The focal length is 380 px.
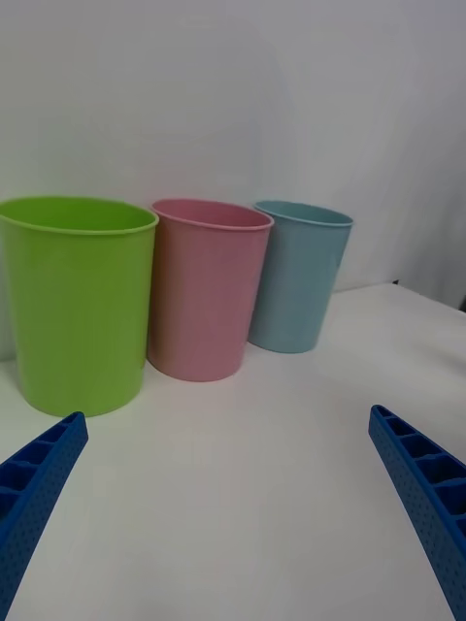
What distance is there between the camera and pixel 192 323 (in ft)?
1.650

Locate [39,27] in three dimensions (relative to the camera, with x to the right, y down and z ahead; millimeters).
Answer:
(-207, -307, 407)

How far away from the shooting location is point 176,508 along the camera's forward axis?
1.164ft

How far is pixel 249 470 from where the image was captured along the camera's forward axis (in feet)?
1.335

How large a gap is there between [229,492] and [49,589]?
167 millimetres

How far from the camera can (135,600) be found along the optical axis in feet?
0.924

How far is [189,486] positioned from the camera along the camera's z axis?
14.94 inches

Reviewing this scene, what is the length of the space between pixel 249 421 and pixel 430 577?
0.233 m

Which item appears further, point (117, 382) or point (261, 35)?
point (261, 35)

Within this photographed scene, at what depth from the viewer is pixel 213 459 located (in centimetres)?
41.6

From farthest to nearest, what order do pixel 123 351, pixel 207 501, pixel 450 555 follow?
1. pixel 123 351
2. pixel 207 501
3. pixel 450 555

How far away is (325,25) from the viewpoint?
608 mm

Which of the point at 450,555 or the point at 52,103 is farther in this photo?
the point at 52,103

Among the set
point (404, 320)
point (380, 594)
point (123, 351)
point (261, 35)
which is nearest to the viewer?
point (380, 594)

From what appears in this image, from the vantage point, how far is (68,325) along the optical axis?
1.306 ft

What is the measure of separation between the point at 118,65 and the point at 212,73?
13.6cm

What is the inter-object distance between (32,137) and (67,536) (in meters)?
0.427

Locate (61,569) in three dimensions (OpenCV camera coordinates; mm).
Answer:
(-132, 200, 294)

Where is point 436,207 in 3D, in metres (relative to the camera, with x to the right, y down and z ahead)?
(0.581, -0.299, 1.074)

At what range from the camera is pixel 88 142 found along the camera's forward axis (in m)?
0.483

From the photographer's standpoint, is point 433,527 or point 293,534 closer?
point 433,527

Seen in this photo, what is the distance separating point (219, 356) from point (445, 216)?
0.946m

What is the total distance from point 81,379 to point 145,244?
6.60 inches
